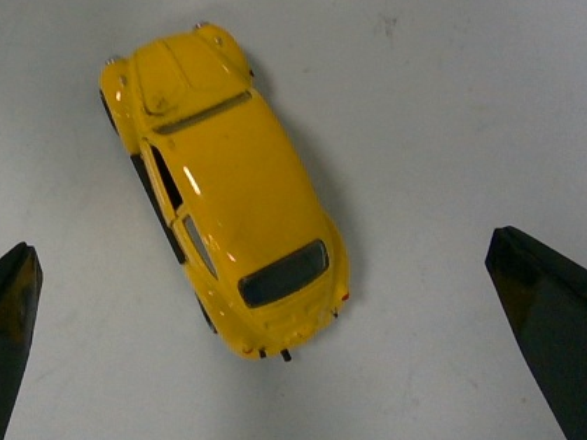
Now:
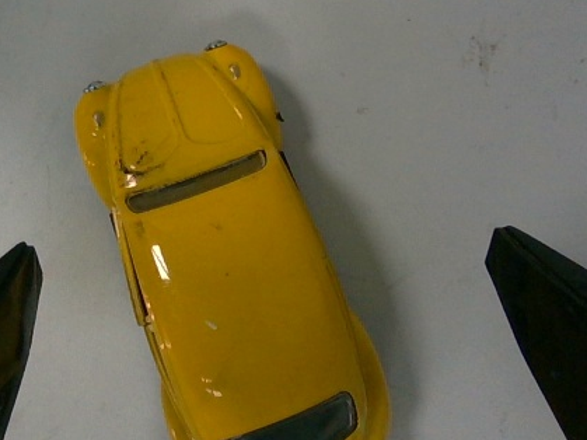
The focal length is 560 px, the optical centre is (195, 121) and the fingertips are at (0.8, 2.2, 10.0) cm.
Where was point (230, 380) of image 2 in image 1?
[244, 236]
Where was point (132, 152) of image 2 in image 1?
[152, 100]
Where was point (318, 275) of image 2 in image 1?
[296, 166]
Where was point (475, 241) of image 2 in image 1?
[393, 156]
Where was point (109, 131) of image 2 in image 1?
[133, 87]
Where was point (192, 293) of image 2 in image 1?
[213, 181]
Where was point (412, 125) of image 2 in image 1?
[343, 78]
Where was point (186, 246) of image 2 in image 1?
[205, 151]
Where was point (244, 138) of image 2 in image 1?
[232, 85]
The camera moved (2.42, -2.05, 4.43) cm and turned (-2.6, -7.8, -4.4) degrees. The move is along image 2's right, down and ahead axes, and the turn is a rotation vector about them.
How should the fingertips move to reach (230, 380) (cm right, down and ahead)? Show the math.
In image 1: (244, 236)
Lens distortion: small
Corrected for the turn = (244, 236) rotated by (2.6, 7.8, 4.4) degrees = (313, 218)
Disparity in y = 218 − 380 = -162 px
Pixels from centre = 218 − 121 = 97 px
Depth = (focal length × move down − pixels from centre × move ahead) / disparity = (560 × (-2.05) − 97 × 4.43) / (-162) = (-1148 − 429.71) / (-162) = -1577.71 / (-162) = 9.7 cm
Right of the camera = (x − centre x) × depth / focal length = (230 − 195) × 9.7 / 560 = 0.6 cm
Down from the camera = (y − centre y) × depth / focal length = (380 − 121) × 9.7 / 560 = 4.5 cm
Offset = (right, down, depth) − fingertips = (0.6, 4.5, 9.7) − (0.8, 2.2, 10.0) = (-0.2, 2.3, -0.3) cm
If I closed now, would that point be between the fingertips? no
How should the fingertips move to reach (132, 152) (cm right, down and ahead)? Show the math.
In image 1: (152, 100)
Lens distortion: small
Corrected for the turn = (152, 100) rotated by (2.6, 7.8, 4.4) degrees = (231, 74)
Disparity in x = 231 − 132 = 99 px
Pixels from centre = 231 − 195 = 36 px
Depth = (focal length × move right − pixels from centre × move ahead) / disparity = (560 × 2.42 − 36 × 4.43) / 99 = (1355.2 − 159.48) / 99 = 1195.72 / 99 = 12.1 cm
Right of the camera = (x − centre x) × depth / focal length = (132 − 195) × 12.1 / 560 = -1.4 cm
Down from the camera = (y − centre y) × depth / focal length = (152 − 121) × 12.1 / 560 = 0.7 cm
Offset = (right, down, depth) − fingertips = (-1.4, 0.7, 12.1) − (0.8, 2.2, 10.0) = (-2.2, -1.5, 2.1) cm
If I closed now, would that point be between the fingertips? no
